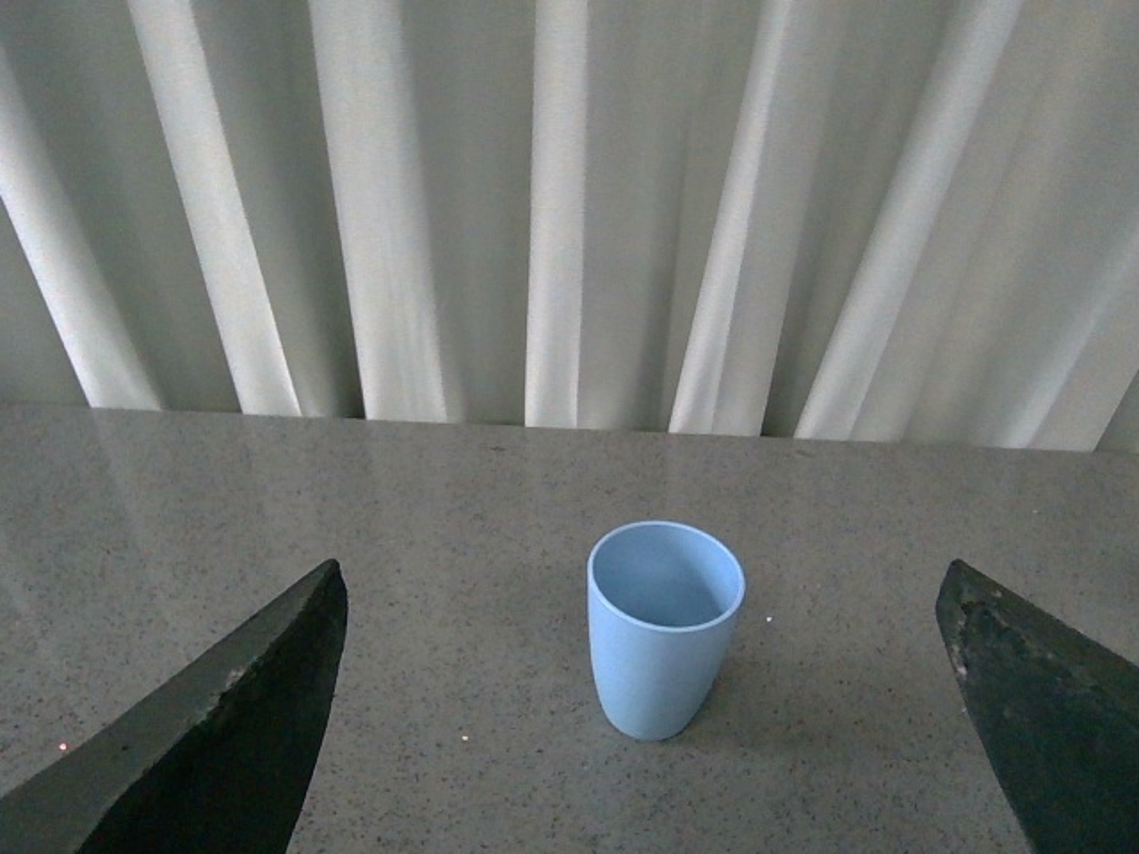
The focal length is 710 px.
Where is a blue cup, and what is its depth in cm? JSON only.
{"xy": [666, 582], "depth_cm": 40.5}
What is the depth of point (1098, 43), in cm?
48.7
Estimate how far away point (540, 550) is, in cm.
52.6
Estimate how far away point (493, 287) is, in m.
0.63
